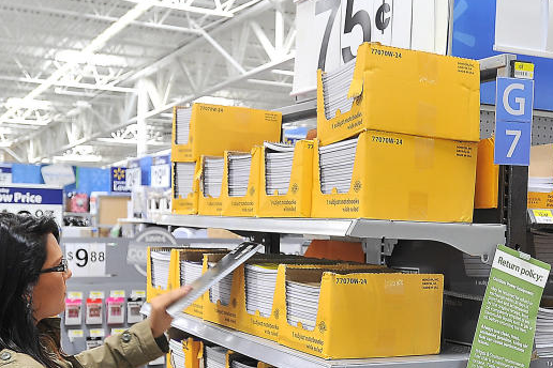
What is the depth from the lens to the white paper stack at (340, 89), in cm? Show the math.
Opposite edges: (354, 60), (326, 118)
True size across the line of sight ~ 18.0 cm
Size in the image = sqrt((354 - 326)**2 + (118 - 60)**2) = 64 px
Focal length ~ 780 px
Distance from the camera = focal length * true size / size in the image = 780 * 18.0 / 64 = 219.4 cm
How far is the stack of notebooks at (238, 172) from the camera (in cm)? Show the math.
Opposite edges: (239, 153), (239, 197)
True size across the line of sight ~ 15.0 cm
Size in the image = 197 - 153 = 44 px
Distance from the camera = focal length * true size / size in the image = 780 * 15.0 / 44 = 265.9 cm
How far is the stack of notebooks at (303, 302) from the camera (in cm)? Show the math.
Opposite edges: (304, 283), (305, 330)
True size across the line of sight ~ 12.9 cm
Size in the image = sqrt((305 - 304)**2 + (330 - 283)**2) = 47 px
Distance from the camera = focal length * true size / size in the image = 780 * 12.9 / 47 = 214.1 cm
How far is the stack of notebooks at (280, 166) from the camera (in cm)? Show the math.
Opposite edges: (279, 144), (277, 195)
True size across the line of sight ~ 15.8 cm
Size in the image = sqrt((279 - 277)**2 + (195 - 144)**2) = 51 px
Distance from the camera = focal length * true size / size in the image = 780 * 15.8 / 51 = 241.6 cm
